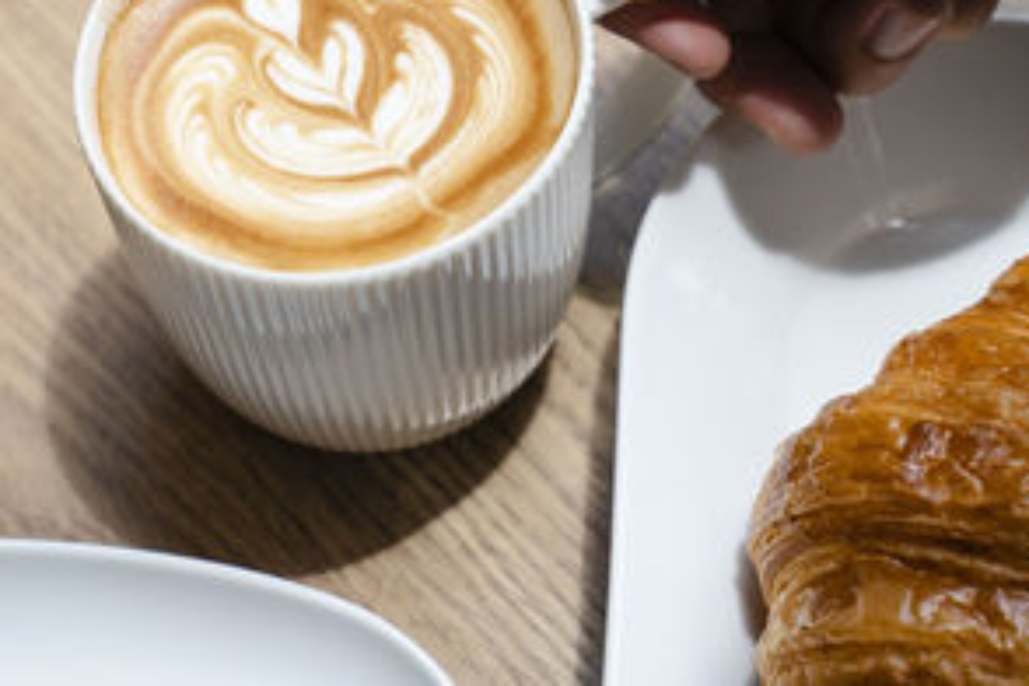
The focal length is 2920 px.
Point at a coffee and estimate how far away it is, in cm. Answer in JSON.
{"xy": [334, 75], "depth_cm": 49.2}
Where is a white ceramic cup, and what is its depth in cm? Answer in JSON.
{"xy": [397, 306], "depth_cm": 46.3}
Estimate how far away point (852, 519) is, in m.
0.477
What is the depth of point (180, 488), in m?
0.530
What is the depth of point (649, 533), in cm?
49.0
